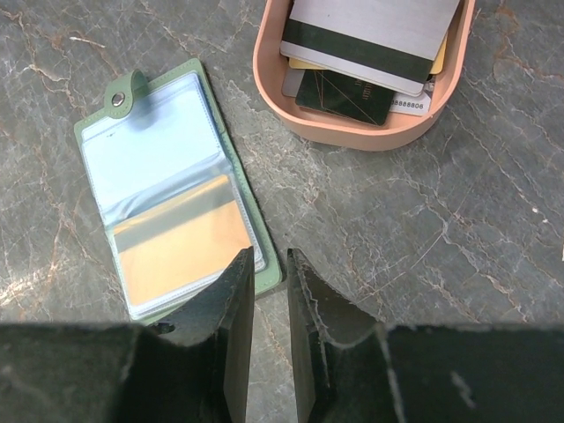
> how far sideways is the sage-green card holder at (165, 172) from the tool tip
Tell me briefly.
6.7 cm left or so.
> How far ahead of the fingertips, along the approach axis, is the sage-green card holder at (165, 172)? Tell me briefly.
The sage-green card holder at (165, 172): 9.1 cm.
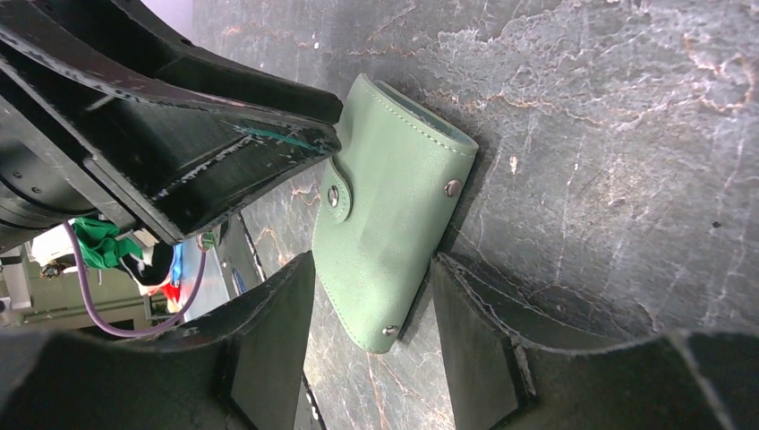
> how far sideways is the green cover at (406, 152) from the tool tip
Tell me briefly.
1.2 cm right or so.
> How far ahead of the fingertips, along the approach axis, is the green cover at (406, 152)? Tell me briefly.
The green cover at (406, 152): 2.5 cm.
